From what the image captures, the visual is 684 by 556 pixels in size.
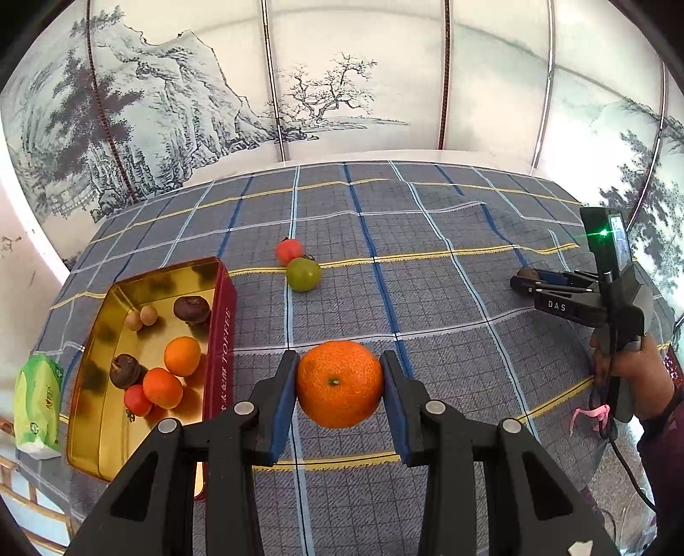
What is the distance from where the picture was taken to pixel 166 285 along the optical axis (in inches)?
10.69

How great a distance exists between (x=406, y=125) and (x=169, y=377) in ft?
2.67

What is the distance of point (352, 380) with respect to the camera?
0.09 metres

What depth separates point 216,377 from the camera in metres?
0.18

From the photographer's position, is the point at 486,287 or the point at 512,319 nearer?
the point at 512,319

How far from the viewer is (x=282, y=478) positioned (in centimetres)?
15.9

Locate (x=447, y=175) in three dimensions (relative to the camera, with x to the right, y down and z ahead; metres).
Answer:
(0.227, -0.242, 0.486)

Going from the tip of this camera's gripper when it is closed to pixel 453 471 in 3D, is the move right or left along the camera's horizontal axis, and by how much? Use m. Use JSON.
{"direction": "right", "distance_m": 0.027}

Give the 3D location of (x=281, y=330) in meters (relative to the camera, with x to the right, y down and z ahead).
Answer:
(-0.058, 0.040, 0.253)

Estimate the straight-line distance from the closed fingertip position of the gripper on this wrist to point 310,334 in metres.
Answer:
0.12

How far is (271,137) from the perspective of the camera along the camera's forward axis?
63.2 cm

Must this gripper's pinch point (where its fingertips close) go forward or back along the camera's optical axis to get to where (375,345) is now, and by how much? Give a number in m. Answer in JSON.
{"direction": "forward", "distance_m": 0.106}

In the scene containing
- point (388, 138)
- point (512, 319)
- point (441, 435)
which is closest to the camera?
point (441, 435)

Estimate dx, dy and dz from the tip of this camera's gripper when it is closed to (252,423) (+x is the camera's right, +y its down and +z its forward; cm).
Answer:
(-2.6, 0.5, -6.2)

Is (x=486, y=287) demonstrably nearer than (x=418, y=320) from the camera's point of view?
No

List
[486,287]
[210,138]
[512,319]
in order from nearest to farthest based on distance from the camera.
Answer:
[512,319] → [486,287] → [210,138]

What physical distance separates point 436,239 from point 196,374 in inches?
13.03

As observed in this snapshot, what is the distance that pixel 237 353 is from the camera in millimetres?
237

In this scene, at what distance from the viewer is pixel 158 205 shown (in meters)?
0.49

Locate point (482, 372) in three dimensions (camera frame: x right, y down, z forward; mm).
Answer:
(132, 76, 209)

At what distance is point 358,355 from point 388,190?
39.6cm

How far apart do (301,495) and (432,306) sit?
0.712ft

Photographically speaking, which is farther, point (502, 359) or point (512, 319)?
point (512, 319)

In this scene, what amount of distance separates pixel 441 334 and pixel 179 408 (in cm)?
26.2

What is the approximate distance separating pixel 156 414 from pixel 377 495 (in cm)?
21.2

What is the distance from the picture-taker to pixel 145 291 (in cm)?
26.8

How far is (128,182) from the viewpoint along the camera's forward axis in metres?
0.55
